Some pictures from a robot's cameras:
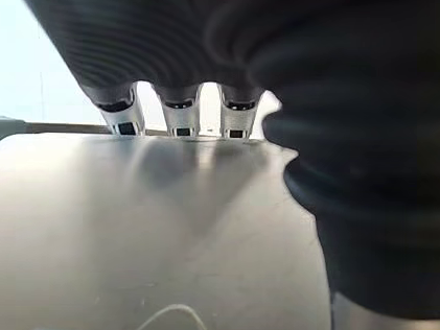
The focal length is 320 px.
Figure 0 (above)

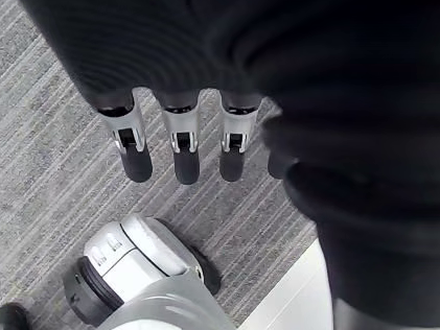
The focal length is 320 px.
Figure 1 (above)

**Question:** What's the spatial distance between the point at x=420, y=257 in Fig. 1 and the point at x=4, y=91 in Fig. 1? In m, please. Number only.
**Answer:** 0.622

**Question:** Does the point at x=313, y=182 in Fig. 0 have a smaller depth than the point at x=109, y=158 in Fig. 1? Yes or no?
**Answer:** yes

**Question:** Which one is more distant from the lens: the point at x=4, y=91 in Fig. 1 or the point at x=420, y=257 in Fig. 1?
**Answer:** point at x=4, y=91 in Fig. 1

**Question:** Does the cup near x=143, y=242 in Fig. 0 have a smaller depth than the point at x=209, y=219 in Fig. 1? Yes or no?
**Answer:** yes

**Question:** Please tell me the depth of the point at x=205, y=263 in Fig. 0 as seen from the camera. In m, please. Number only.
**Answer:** 0.079

